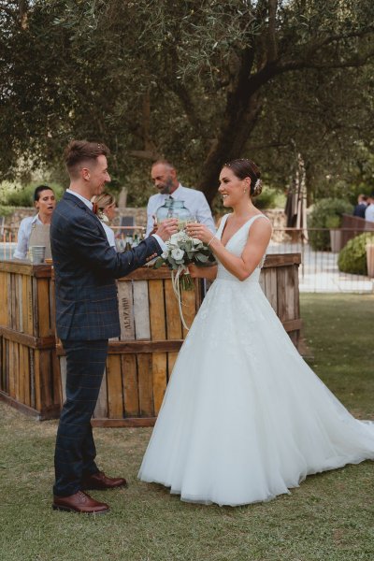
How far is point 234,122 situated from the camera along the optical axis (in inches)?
367

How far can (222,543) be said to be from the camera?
4.17 meters

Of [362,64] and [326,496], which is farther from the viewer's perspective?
[362,64]

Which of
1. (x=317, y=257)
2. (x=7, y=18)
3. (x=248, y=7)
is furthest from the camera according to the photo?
(x=317, y=257)

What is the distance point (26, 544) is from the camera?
4.20 metres

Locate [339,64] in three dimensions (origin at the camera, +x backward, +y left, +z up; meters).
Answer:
(-8.96, -1.79, 2.53)

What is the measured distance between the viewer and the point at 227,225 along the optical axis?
5414 mm

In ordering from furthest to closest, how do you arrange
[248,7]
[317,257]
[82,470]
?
[317,257] → [248,7] → [82,470]

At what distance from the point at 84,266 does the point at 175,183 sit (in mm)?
3580

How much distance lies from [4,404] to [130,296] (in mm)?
2065

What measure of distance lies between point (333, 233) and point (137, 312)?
2109cm

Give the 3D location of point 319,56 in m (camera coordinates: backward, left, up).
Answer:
(-9.61, -1.66, 2.82)

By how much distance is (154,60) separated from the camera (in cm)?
862

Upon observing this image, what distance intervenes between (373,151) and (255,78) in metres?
2.60

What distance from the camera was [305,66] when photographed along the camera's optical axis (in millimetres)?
8773

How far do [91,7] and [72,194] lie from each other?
119 inches

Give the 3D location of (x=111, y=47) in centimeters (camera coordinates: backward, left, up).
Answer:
(-791, 78, 241)

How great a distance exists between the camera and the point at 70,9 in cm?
691

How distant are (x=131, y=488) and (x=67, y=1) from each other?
176 inches

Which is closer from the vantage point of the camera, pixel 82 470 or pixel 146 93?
pixel 82 470

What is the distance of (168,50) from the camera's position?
8727 millimetres

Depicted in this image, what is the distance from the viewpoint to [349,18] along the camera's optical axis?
7.38 meters

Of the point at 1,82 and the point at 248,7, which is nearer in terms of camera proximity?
the point at 248,7
